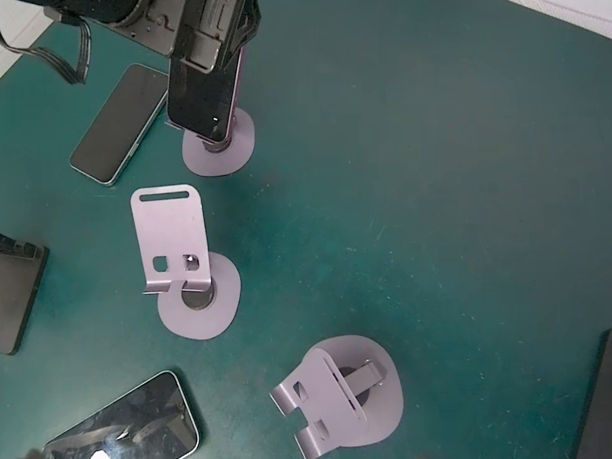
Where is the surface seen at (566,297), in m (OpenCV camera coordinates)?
(0.205, 0.053, 0.390)

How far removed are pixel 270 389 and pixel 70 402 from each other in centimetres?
19.7

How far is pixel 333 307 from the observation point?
392 mm

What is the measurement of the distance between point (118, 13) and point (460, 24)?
15.30 inches

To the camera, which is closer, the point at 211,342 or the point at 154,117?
the point at 211,342

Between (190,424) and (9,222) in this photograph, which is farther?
(9,222)

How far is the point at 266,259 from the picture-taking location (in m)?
0.411

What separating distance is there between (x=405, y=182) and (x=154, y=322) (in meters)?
0.275

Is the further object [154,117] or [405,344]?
[154,117]

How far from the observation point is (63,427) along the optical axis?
0.359 m

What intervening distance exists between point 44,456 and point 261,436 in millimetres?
206

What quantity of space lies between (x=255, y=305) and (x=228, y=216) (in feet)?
0.305

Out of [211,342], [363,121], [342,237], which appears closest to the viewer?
[211,342]

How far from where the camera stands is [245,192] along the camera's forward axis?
0.438 meters

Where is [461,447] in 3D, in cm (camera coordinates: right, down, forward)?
(11.5, 15.9, 35.0)

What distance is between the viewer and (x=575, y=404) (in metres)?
0.360

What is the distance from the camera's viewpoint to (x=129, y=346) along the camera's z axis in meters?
0.384

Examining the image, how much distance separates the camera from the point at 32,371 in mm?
377

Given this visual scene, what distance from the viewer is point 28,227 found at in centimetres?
43.6

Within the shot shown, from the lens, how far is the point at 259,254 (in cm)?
41.3

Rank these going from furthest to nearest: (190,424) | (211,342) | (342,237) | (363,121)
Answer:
(363,121) → (342,237) → (211,342) → (190,424)

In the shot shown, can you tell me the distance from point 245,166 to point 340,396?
24.9 centimetres

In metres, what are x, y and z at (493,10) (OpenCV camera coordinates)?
(0.191, -0.217, 0.502)
